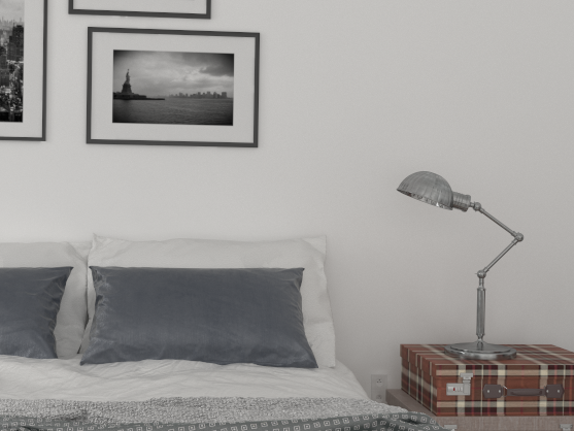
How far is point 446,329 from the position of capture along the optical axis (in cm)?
400

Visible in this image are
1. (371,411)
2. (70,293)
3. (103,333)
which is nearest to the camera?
(371,411)

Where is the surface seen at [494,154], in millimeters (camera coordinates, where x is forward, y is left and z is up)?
(4028, -903, 267)

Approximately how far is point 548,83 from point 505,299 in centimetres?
97

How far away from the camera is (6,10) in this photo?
3743 millimetres

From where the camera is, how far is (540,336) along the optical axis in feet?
13.3

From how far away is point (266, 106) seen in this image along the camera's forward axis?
3.90 metres

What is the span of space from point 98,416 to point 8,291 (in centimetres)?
116

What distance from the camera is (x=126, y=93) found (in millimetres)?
3809

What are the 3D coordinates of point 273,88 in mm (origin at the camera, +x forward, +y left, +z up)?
(3898, 58, 542)

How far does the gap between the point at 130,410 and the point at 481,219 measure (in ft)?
7.12

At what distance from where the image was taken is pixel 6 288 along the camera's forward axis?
10.6 feet

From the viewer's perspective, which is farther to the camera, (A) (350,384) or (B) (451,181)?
(B) (451,181)

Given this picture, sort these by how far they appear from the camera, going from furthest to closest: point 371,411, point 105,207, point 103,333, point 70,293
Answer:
point 105,207, point 70,293, point 103,333, point 371,411

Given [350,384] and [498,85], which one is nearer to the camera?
[350,384]

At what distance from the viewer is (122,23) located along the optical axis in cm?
381

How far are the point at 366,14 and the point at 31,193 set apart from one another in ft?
5.28

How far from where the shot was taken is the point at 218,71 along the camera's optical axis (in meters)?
3.86

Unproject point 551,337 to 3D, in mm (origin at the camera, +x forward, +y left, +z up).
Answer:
(4068, -1165, -538)

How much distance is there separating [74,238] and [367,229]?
125 centimetres

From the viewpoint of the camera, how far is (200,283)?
10.9ft

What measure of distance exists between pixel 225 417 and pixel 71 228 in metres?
1.74

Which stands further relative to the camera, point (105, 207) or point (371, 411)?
point (105, 207)
